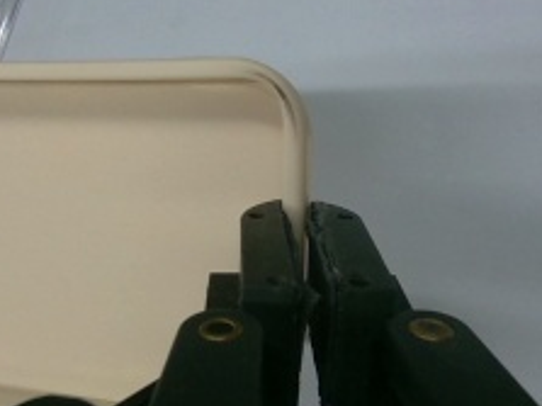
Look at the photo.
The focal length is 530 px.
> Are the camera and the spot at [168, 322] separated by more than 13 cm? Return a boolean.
False
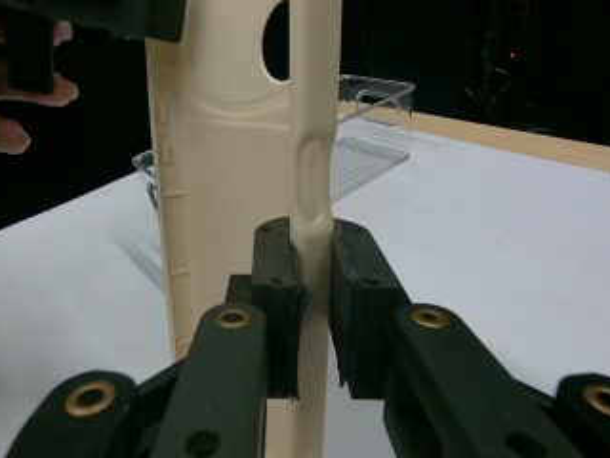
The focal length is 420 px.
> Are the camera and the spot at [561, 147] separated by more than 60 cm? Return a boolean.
False
